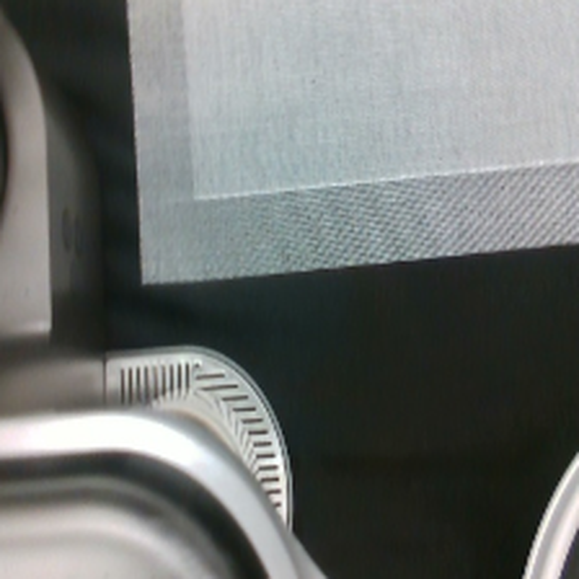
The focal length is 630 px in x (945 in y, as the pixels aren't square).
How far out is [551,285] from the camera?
492mm

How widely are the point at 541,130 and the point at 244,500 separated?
396 millimetres

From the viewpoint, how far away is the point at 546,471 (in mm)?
483

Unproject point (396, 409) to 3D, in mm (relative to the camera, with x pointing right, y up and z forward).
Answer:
(74, -60, 479)

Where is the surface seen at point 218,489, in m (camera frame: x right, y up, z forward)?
(-0.023, -0.038, 0.182)

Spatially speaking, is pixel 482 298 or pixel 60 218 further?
pixel 482 298

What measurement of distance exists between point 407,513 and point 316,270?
0.139m

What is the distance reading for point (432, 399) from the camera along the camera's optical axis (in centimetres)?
48.1

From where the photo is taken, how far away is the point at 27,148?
34.1cm

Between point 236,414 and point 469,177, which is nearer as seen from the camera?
point 236,414

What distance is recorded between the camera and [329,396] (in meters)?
0.477

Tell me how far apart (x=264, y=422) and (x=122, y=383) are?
101 millimetres

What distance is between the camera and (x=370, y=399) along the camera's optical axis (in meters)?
0.479

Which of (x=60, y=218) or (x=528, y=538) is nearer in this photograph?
(x=60, y=218)

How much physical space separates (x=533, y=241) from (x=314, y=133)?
0.178 meters

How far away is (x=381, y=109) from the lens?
49.3cm

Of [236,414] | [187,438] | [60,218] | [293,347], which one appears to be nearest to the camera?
[187,438]

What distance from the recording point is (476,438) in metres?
0.482

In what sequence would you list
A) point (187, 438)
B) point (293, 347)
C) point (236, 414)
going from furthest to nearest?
point (293, 347) > point (236, 414) > point (187, 438)

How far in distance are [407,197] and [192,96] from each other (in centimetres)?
17.2

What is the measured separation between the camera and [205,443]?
18.4cm

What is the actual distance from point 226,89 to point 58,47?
0.411ft

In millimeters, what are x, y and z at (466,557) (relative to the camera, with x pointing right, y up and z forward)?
(125, -133, 477)
